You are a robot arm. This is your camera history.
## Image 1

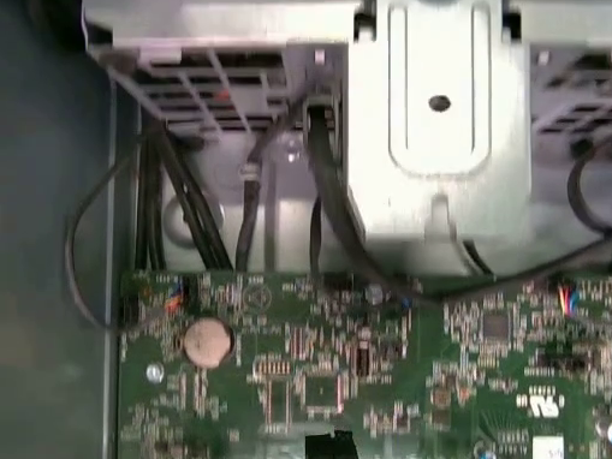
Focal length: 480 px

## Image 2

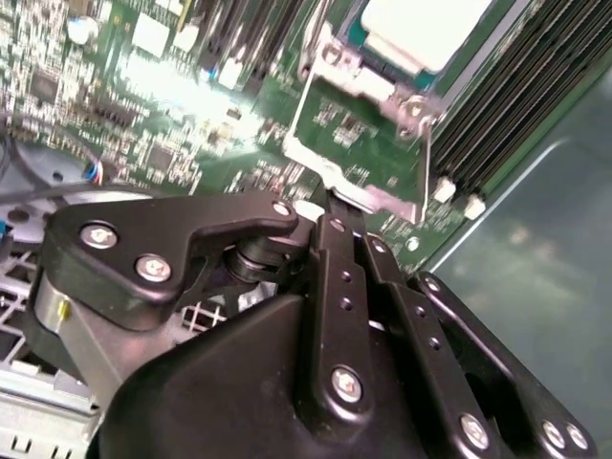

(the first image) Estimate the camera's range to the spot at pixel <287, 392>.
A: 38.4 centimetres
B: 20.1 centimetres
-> B
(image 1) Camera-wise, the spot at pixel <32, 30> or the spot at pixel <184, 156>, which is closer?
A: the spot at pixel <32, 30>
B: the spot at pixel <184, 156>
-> A
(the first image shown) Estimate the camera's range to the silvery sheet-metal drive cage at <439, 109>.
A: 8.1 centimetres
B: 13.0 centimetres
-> B
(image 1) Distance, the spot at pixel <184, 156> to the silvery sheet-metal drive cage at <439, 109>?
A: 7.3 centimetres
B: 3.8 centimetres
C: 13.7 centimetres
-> C
